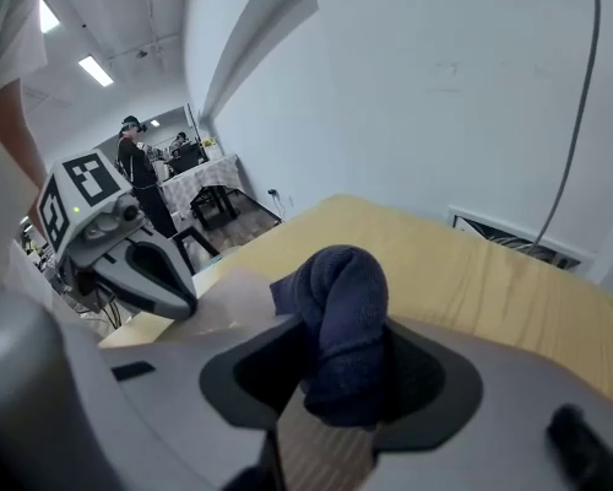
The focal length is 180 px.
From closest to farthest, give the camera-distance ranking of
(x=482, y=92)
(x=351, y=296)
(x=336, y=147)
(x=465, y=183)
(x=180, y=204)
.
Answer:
1. (x=351, y=296)
2. (x=482, y=92)
3. (x=465, y=183)
4. (x=336, y=147)
5. (x=180, y=204)

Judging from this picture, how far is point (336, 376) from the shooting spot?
75 mm

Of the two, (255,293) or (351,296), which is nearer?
(351,296)

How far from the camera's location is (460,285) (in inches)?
6.42

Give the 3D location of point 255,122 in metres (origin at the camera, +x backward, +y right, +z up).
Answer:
(-1.183, -0.403, 0.886)

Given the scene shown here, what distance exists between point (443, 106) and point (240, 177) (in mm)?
2623

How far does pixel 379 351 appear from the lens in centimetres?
7.7

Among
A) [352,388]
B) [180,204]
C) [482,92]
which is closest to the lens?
[352,388]

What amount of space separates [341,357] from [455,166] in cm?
40.4

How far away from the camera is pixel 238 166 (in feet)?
7.505

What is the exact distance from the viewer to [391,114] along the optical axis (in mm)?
331

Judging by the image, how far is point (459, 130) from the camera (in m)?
0.231

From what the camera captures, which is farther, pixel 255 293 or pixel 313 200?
pixel 313 200

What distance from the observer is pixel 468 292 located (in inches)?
6.01

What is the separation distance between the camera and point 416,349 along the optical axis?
0.063 m

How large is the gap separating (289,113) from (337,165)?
454mm

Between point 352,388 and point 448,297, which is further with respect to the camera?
point 448,297

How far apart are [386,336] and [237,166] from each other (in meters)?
2.704

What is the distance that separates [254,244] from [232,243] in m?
1.750

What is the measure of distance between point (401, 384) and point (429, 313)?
0.392ft

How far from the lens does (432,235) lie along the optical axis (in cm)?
23.2

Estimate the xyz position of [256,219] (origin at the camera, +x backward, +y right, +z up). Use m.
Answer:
(-2.190, -0.595, 0.305)

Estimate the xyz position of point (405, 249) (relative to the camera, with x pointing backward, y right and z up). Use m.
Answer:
(-0.228, 0.133, -0.008)
